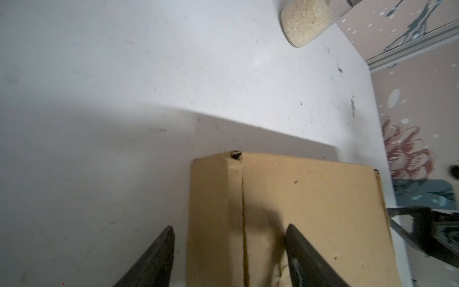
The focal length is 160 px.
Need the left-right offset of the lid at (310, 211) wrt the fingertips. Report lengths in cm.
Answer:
6.1 to the right
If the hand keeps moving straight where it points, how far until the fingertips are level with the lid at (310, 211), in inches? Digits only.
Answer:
0.9
